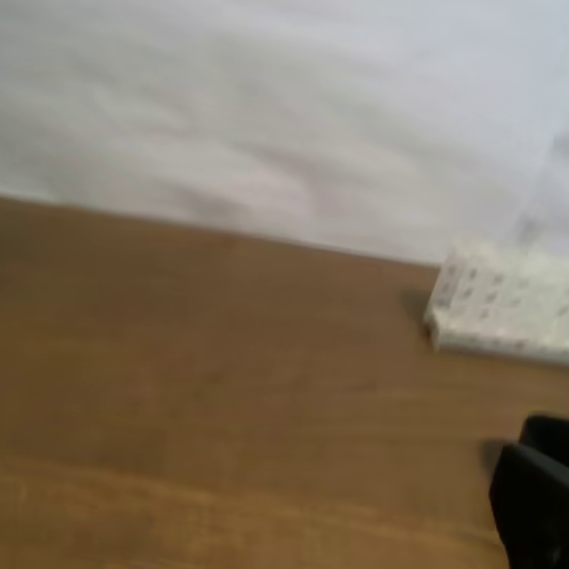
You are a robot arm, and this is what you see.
Operator: Along the tool's pointing axis, how far past the tip is the rack at pixel (542, 304)?
A. 113.6 in
B. 13.4 in
C. 27.3 in
D. 55.7 in
Robot: B
Operator: Tell me whether the rack at pixel (542, 304) is left or right of the end effector.
A. right
B. left
Robot: A
